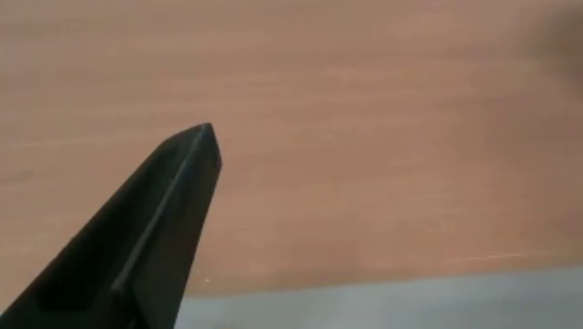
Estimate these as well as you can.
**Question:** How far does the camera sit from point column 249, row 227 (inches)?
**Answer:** About 16 in.

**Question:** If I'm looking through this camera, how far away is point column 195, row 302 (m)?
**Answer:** Estimated at 0.37 m.

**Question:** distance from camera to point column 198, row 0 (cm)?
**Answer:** It's 67 cm away.

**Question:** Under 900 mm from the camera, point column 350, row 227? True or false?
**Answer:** True

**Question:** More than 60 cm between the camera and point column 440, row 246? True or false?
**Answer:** False

